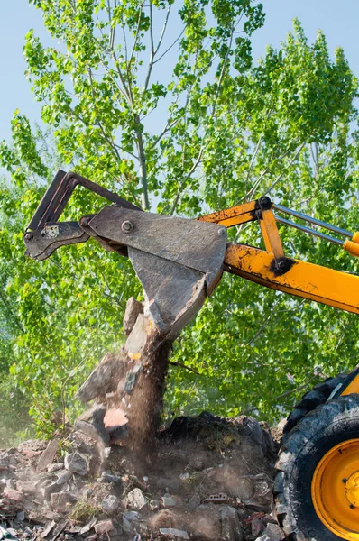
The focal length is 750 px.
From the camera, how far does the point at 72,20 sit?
12773 mm

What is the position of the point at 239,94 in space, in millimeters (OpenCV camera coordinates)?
(1082, -3180, 13438)

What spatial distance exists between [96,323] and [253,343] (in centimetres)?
283

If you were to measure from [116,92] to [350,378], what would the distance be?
8154 millimetres

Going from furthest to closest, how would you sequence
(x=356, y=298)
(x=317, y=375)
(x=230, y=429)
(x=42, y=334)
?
1. (x=317, y=375)
2. (x=42, y=334)
3. (x=230, y=429)
4. (x=356, y=298)

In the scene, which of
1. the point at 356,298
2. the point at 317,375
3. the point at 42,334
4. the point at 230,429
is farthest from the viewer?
the point at 317,375

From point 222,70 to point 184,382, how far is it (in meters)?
5.36

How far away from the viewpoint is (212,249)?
18.6 feet

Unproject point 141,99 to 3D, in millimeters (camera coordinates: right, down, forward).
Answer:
(-612, -2729, 11898)

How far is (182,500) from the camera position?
5992mm

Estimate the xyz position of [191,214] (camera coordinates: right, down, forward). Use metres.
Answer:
(0.21, -0.96, 12.73)

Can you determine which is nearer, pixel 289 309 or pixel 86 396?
pixel 86 396

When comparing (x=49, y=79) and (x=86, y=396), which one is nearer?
(x=86, y=396)

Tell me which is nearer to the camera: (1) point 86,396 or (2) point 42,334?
(1) point 86,396

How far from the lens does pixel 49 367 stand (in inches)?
431

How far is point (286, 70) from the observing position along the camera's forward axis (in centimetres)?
1331

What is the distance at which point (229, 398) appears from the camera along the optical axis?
12023mm

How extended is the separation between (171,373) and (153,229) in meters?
6.27

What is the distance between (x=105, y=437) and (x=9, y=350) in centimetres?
1938

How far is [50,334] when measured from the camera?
11.0 meters

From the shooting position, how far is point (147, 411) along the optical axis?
6.07 m

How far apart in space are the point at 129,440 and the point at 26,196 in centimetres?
611

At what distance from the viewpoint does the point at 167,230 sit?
5.77 metres
